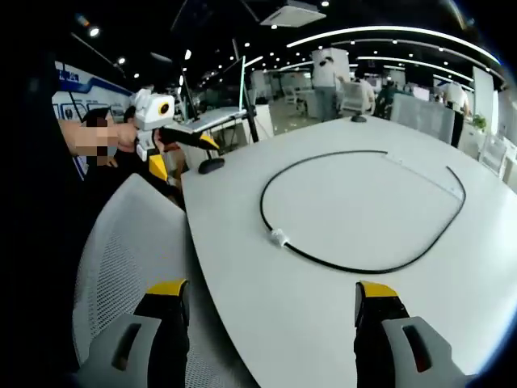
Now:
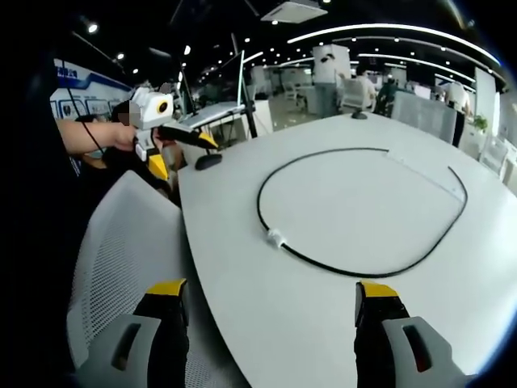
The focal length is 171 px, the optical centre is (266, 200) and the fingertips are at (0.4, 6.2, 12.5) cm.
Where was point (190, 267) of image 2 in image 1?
[195, 267]
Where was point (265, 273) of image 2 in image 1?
[269, 272]
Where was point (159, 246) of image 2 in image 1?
[164, 247]
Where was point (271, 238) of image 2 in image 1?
[275, 238]
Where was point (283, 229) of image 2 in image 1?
[286, 229]
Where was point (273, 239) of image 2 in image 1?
[276, 238]
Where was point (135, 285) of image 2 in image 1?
[141, 284]
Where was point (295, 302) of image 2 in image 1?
[298, 299]
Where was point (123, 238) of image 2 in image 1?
[128, 239]
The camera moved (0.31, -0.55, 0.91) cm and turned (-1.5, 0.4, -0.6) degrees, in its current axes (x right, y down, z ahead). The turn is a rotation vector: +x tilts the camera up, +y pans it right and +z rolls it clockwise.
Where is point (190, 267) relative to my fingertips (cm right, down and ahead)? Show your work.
Same point in image 1: (195, 267)
Lens distortion: too large to triangulate
Depth by eye ≈ 27.4 cm
Right of the camera ≈ -13.9 cm
Down from the camera ≈ 12.1 cm
From the fingertips = (right, down, depth) − fingertips = (-13.9, 12.1, 27.4) − (0.4, 6.2, 12.5) = (-14.3, 5.9, 14.9) cm
Would closing now pinch that exact spot? no
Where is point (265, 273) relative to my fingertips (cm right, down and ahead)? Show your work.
Same point in image 1: (269, 272)
Lens distortion: small
With the camera's turn undone = (269, 272) rotated by (1.5, -0.4, 0.6) degrees = (267, 267)
Disparity in y = 267 − 273 = -6 px, too small to triangulate
Depth by eye ≈ 22.8 cm
Right of the camera ≈ -0.1 cm
Down from the camera ≈ 10.3 cm
From the fingertips = (right, down, depth) − fingertips = (-0.1, 10.3, 22.8) − (0.4, 6.2, 12.5) = (-0.5, 4.1, 10.3) cm
Would closing now pinch that exact spot? no
